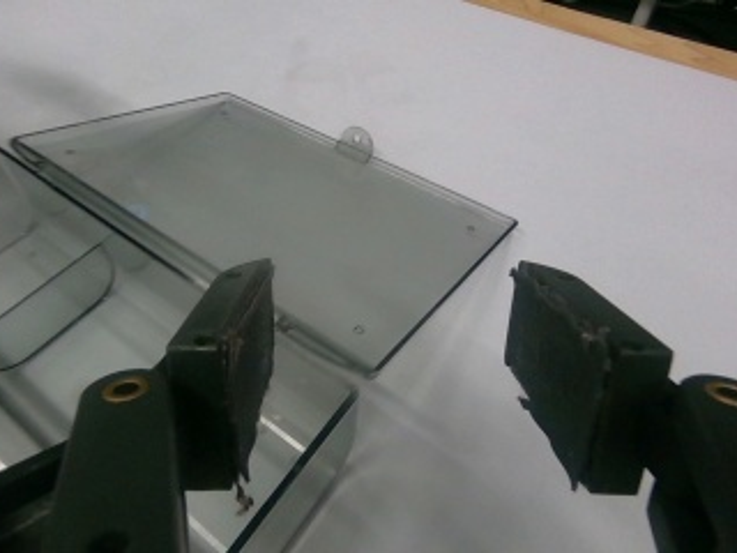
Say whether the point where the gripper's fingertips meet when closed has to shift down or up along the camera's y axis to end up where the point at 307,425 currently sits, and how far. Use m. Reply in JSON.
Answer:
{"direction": "down", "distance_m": 0.044}

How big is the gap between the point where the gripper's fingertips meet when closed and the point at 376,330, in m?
0.084

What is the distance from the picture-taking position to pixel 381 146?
0.872ft

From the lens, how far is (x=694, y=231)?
0.233 metres

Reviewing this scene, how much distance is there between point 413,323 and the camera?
198 mm

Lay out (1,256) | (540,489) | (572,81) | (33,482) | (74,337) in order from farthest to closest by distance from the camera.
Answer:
(572,81)
(1,256)
(74,337)
(540,489)
(33,482)

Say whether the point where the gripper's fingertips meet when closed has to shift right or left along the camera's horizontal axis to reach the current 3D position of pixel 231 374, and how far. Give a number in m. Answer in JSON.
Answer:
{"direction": "left", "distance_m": 0.023}

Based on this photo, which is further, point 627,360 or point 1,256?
point 1,256

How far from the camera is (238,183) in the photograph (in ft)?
0.805

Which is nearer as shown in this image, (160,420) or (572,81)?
(160,420)

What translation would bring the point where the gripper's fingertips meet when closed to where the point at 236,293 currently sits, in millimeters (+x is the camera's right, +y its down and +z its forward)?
(-25, -3, -28)

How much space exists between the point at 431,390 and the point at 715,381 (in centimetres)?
11.6

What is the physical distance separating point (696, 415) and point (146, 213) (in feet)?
0.744

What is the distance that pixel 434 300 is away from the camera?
8.06 inches

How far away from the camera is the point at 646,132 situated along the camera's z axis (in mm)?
278

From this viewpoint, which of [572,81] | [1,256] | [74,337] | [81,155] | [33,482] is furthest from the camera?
[572,81]

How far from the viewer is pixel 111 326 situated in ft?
0.626

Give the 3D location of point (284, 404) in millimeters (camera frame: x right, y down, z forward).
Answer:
(-29, 44, 173)

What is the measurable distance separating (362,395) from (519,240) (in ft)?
0.336

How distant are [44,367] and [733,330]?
26.2 cm

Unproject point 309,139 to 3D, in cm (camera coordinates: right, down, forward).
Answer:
(-3.2, -7.4, 26.8)

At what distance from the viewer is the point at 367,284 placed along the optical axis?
0.686ft

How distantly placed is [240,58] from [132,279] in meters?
0.190

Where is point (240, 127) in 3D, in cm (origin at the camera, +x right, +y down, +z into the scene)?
(-7.1, -8.2, 27.4)

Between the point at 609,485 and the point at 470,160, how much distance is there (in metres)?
0.206

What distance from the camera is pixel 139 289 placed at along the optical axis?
7.71 inches

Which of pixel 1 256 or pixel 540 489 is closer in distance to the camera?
pixel 540 489
